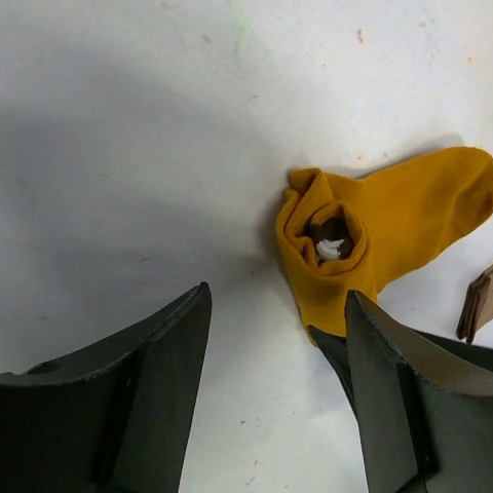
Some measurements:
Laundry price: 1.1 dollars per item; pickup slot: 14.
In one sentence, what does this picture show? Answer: It shows a dark two-fingered gripper near a partly rolled mustard-yellow cloth item on a whitish surface.
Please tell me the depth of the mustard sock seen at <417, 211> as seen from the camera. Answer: The mustard sock seen at <417, 211> lies at roughly 24.9 cm from the camera.
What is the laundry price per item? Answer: 1.1 dollars
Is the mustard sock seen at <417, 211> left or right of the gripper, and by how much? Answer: The lateral move that lines the hand up with the mustard sock seen at <417, 211> is 8.1 cm right.
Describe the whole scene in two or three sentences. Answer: A mustard-yellow piece of fabric, rolled up at one end and with something dark and white showing inside the roll, lies on a pale, slightly marked surface. Two dark gripper fingers reach in from the bottom of the view, one of them close to the fabric. A small part of a brown object is visible at the right edge.
